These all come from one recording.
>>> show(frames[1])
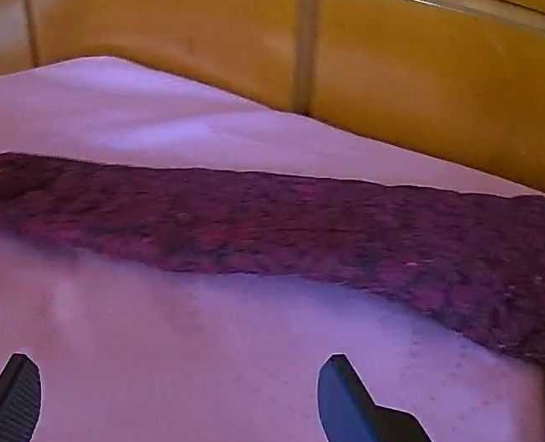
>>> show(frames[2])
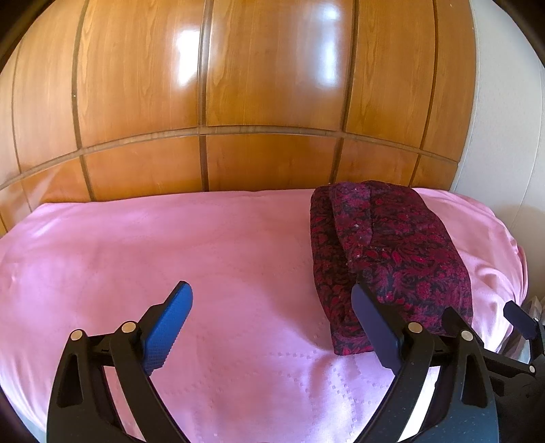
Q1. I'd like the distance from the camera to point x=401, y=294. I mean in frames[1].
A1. Around 284 mm

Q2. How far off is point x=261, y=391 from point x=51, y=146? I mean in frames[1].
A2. Around 292 mm

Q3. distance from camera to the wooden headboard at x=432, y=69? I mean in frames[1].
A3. Around 490 mm

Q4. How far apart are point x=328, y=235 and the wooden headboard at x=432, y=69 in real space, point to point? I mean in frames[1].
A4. Around 270 mm

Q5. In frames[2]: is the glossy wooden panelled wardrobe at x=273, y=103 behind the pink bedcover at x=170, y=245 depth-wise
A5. Yes

